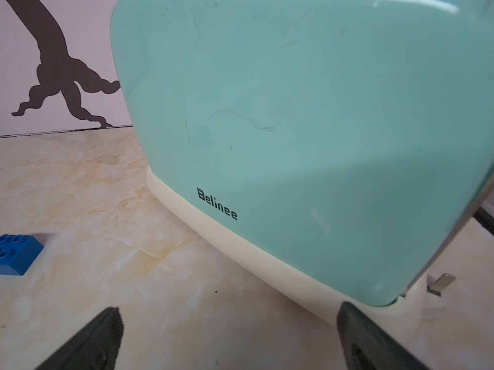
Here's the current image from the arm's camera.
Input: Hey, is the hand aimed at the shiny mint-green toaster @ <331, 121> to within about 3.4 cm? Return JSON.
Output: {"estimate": false}
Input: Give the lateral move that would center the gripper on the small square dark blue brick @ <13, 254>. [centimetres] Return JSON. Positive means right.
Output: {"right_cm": -21.0}
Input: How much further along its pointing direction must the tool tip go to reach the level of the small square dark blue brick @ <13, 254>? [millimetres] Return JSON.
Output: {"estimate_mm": 104}
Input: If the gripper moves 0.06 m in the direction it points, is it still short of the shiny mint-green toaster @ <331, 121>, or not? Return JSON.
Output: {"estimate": false}
